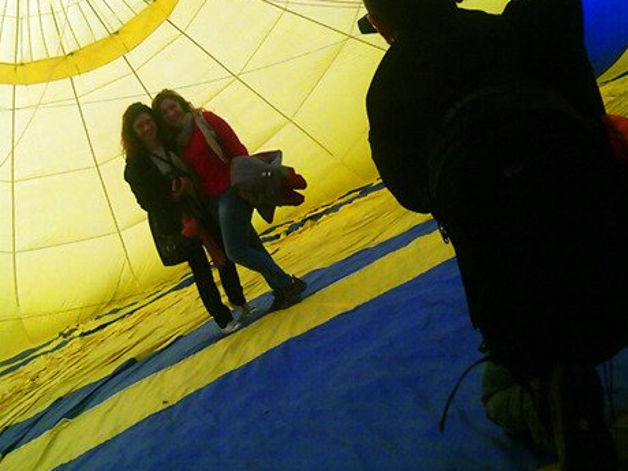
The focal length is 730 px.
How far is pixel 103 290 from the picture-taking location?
493 centimetres

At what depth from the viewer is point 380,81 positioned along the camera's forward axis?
4.26 feet

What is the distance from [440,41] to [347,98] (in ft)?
11.8

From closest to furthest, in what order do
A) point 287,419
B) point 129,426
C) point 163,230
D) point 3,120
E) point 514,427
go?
point 514,427
point 287,419
point 129,426
point 163,230
point 3,120

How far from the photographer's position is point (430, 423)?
1.75 meters

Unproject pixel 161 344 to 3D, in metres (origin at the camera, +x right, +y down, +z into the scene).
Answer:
(-0.77, 0.55, 3.70)

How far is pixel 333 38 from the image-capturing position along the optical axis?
4567mm

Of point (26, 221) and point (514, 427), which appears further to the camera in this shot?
point (26, 221)

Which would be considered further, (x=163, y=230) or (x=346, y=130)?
(x=346, y=130)

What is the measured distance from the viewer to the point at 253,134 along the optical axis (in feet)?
15.4

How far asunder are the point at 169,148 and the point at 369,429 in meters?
1.70

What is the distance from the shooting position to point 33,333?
4.80m

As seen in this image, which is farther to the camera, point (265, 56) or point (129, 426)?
point (265, 56)

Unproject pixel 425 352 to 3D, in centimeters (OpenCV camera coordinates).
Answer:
(32, 34, 217)

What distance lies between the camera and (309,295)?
3.39m

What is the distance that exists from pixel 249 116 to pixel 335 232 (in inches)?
38.2

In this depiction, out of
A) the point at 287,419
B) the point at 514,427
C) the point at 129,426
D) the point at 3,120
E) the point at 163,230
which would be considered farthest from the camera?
the point at 3,120

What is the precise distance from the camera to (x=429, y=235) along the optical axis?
11.3 feet

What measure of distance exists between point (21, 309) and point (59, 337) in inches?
12.4

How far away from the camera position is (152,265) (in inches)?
198

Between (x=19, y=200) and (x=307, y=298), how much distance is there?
7.04 feet

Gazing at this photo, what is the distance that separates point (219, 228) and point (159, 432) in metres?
1.09

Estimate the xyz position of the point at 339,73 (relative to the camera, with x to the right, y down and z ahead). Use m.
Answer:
(0.16, -1.05, 4.69)
